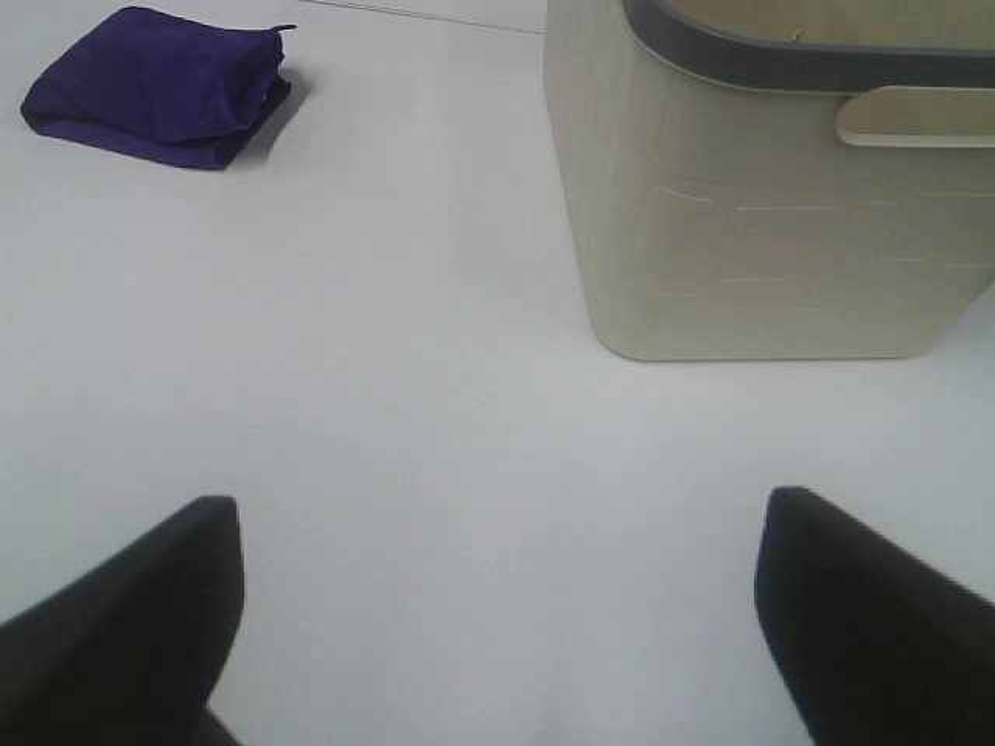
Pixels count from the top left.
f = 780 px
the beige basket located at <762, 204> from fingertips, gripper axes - Right by 11.9cm, up by 0.9cm and forward by 23.2cm.
